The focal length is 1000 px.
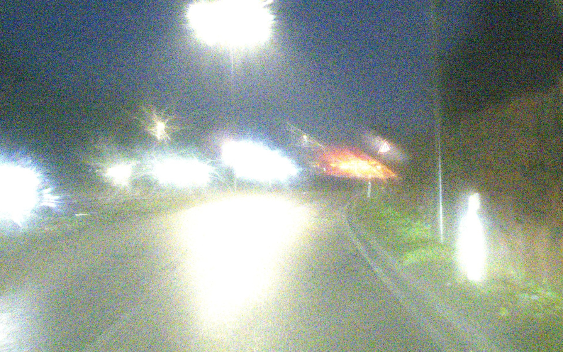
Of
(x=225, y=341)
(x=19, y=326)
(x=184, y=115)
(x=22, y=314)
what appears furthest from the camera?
(x=184, y=115)

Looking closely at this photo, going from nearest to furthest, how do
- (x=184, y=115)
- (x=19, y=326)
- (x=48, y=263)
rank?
(x=19, y=326)
(x=48, y=263)
(x=184, y=115)

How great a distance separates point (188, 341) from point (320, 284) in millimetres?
4757

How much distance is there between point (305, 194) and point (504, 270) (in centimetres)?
4177

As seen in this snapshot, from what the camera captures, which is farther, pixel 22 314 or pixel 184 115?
pixel 184 115

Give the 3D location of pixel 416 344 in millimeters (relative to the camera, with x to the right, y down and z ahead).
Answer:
(1189, 1487, 8732)

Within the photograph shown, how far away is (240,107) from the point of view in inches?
2100

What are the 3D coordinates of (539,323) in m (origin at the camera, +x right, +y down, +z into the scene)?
(2.29, 1.32, 8.86)

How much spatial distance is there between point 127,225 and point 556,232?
1595 cm

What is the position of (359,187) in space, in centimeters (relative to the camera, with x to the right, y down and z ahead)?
(423, 80, 5309)

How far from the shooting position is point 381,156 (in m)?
53.1

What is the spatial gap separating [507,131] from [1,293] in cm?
662

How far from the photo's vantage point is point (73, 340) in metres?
8.82

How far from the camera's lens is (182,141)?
53.3 metres

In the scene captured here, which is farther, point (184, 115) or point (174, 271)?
point (184, 115)

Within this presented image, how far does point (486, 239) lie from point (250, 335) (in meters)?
3.60

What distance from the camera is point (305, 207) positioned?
53.5m

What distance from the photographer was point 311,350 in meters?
8.48

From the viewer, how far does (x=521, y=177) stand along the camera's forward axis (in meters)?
12.1

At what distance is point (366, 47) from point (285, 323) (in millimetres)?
43938

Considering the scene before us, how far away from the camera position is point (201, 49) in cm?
5293

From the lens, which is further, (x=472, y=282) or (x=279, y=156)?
(x=279, y=156)

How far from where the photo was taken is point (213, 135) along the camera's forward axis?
53303 millimetres
